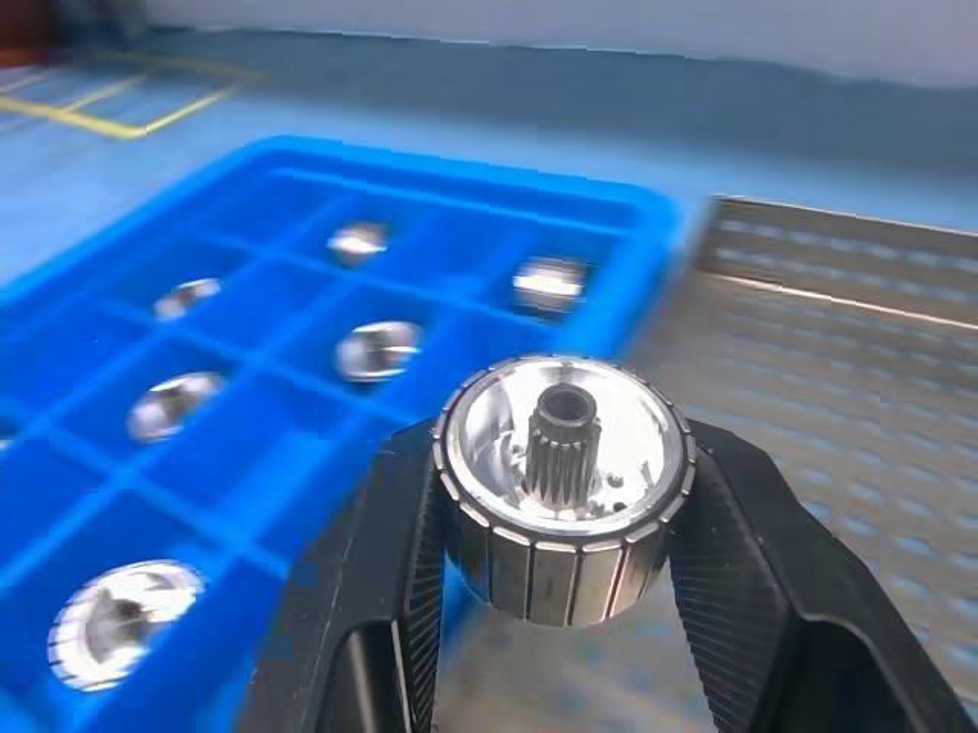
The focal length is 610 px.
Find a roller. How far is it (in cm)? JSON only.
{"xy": [557, 484], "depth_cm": 7.7}
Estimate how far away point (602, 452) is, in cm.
8.1
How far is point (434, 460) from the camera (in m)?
0.078
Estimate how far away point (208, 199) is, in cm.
32.4
